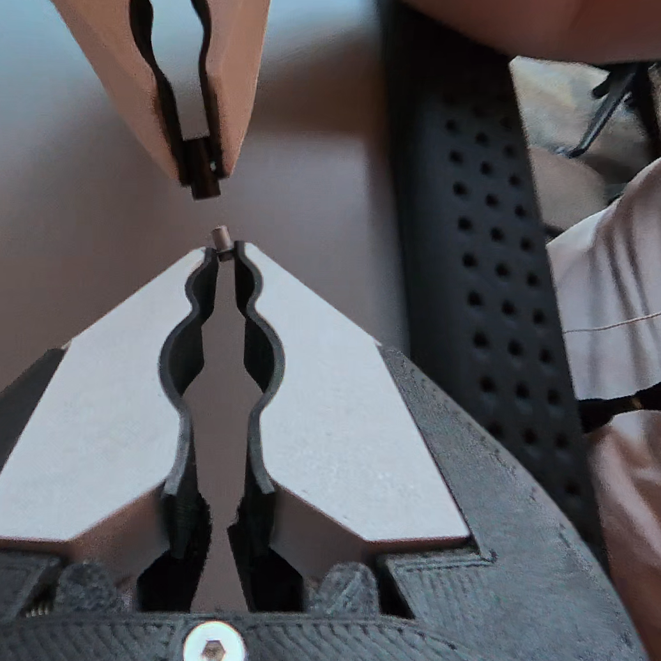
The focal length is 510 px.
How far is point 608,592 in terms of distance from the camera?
6.8 cm

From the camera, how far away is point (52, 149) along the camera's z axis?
19.7 cm

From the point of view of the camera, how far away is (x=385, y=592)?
6.5 cm

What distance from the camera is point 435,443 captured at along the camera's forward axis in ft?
0.271

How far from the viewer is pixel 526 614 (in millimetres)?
64

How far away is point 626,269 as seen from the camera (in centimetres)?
36.6

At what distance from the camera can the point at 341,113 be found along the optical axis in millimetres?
297

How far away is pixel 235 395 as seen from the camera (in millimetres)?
216

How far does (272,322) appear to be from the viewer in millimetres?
102
